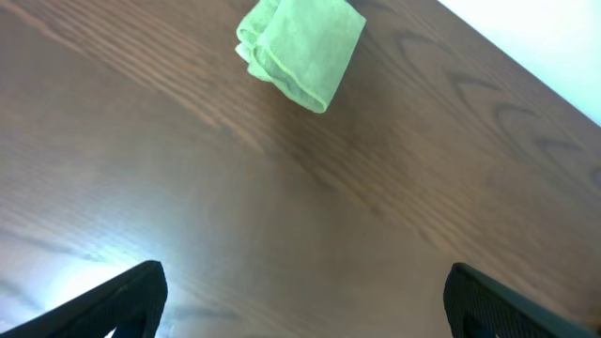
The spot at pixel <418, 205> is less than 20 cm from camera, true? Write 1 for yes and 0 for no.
0
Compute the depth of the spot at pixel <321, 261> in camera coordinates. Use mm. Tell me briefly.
The spot at pixel <321, 261> sits 384 mm from the camera.
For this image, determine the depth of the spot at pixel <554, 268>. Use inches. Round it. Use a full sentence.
The estimated depth of the spot at pixel <554, 268> from the camera is 20 in.
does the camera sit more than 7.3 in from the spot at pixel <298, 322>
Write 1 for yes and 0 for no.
1
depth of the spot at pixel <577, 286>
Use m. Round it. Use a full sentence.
The spot at pixel <577, 286> appears at a camera distance of 0.52 m.
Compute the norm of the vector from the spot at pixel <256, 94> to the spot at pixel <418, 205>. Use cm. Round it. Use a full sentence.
A string stretched from the spot at pixel <256, 94> to the spot at pixel <418, 205> would measure 27 cm.
